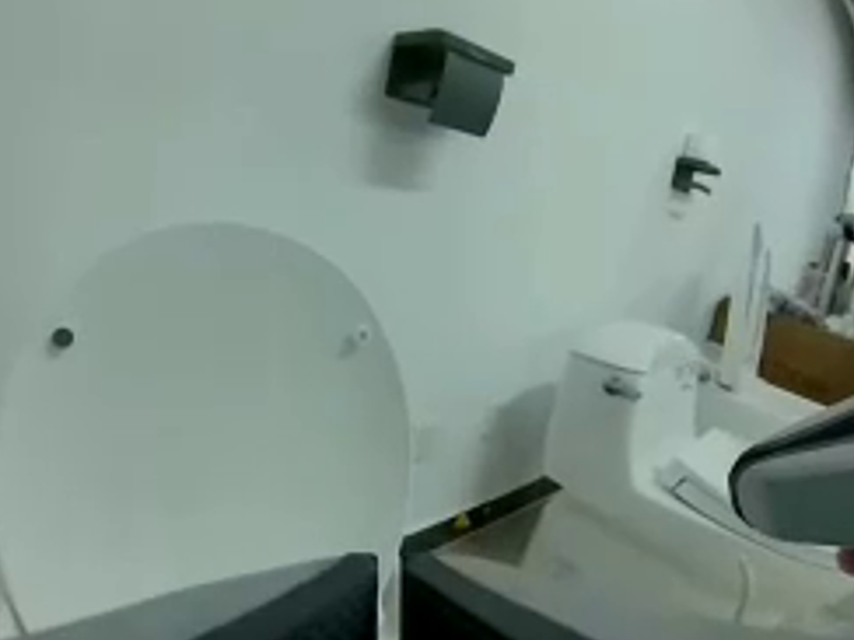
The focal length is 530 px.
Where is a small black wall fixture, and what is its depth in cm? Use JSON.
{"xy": [439, 71], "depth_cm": 71.6}
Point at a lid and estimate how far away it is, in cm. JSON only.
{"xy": [208, 417], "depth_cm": 42.1}
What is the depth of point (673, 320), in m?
1.788
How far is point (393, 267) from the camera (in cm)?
89.9
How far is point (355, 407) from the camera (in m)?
0.484
